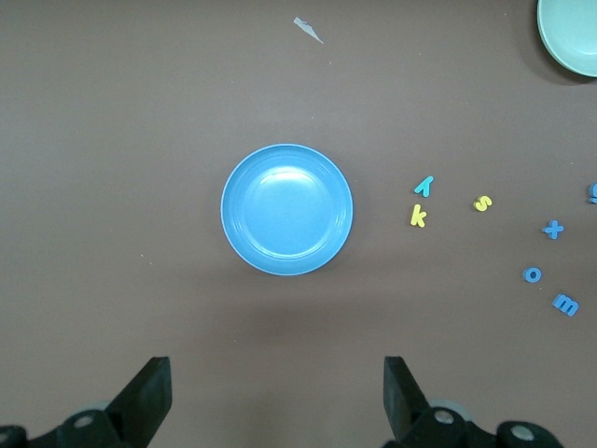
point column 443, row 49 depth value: 0.538 m
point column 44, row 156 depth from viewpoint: 0.550 m
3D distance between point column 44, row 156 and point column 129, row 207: 0.149 m
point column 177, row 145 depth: 0.550 m
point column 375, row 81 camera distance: 0.542 m
